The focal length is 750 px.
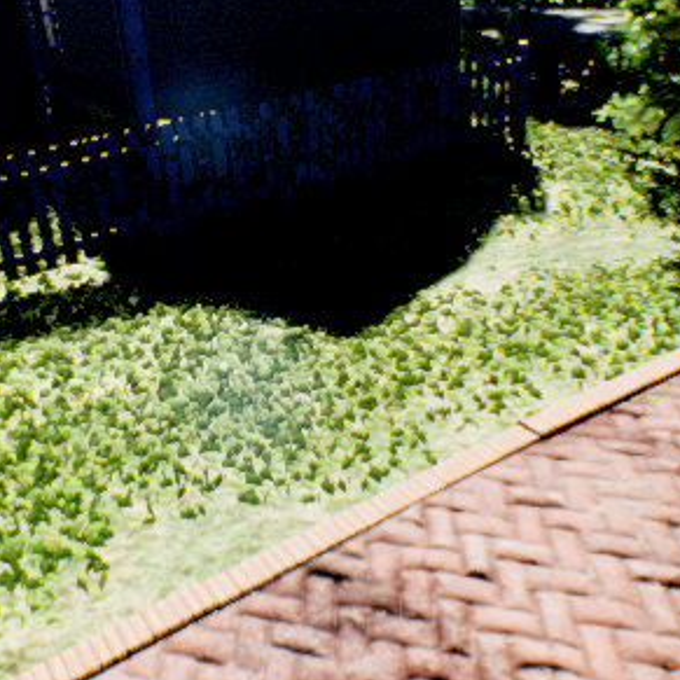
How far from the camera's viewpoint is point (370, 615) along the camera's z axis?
4063 millimetres

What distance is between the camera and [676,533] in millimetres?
4713

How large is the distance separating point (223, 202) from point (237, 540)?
4637 mm

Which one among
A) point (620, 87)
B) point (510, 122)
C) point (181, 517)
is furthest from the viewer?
point (620, 87)

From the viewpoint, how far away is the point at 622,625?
410cm

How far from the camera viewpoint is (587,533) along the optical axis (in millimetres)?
4660

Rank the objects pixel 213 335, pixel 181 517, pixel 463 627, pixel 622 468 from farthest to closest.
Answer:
pixel 213 335 > pixel 622 468 > pixel 181 517 > pixel 463 627

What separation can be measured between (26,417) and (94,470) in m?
0.96

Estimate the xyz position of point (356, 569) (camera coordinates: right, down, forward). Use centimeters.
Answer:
(5, 120, 432)

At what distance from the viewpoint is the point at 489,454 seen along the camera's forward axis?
5.22 meters

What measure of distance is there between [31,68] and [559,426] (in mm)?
7718

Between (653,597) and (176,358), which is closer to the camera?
(653,597)

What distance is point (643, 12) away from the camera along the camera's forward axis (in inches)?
451

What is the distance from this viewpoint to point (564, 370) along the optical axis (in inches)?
254

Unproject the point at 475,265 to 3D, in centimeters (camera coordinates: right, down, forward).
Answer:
(140, -86, 838)

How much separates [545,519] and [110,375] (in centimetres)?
328

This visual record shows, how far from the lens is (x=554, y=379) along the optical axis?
6.32m

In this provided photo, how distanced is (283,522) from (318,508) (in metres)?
0.25

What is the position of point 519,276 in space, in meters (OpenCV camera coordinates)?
(1.81, -0.72, 8.18)

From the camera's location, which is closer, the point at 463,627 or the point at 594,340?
the point at 463,627

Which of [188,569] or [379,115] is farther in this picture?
[379,115]

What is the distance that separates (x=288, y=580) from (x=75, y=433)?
1.88 metres

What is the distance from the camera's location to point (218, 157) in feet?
26.0
